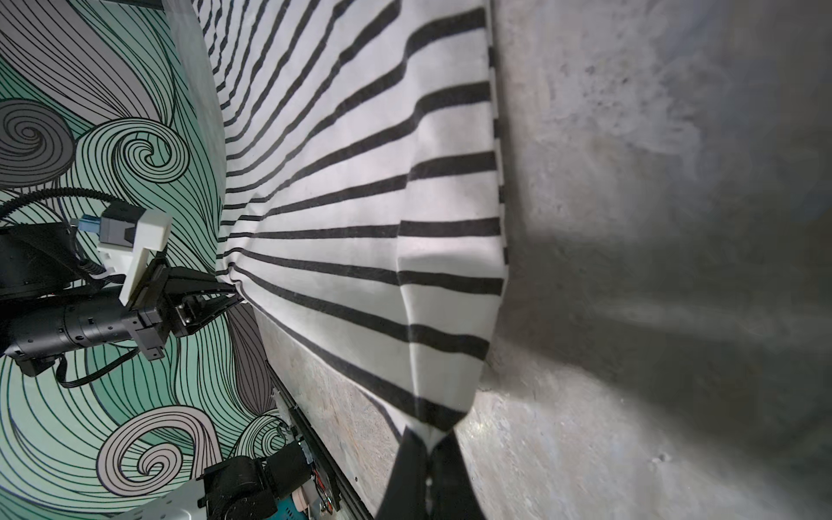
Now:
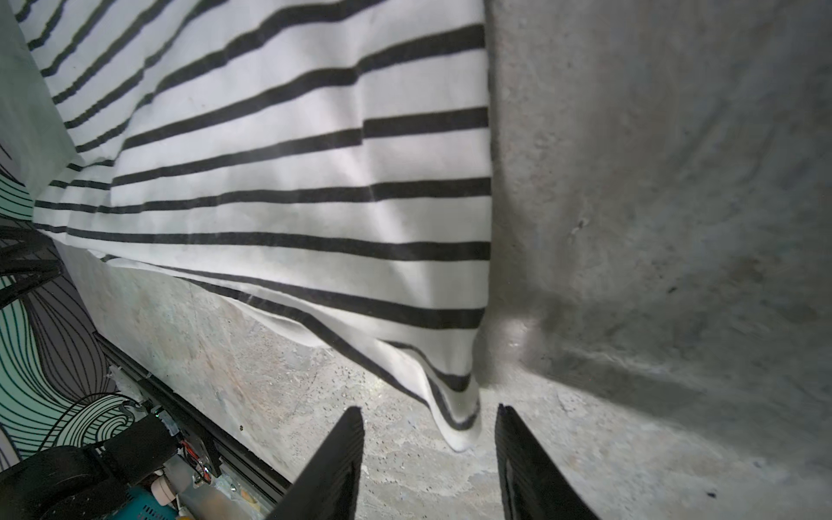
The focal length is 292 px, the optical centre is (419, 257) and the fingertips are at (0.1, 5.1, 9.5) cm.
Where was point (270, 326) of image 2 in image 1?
[367, 402]
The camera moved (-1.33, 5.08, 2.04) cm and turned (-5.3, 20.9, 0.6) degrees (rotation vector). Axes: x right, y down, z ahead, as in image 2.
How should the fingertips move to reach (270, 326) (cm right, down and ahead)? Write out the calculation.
In image 1: (367, 402)
Lens distortion: small, but non-square pixels can throw off triangulation
Estimated depth ≈ 16.9 cm
Right of the camera ≈ -8.7 cm
Down from the camera ≈ 3.7 cm
From the fingertips = (right, down, depth) - fingertips = (-8.7, 3.7, 16.9) - (0.1, 5.1, 9.5) = (-8.8, -1.4, 7.4) cm
Between the fingers? no
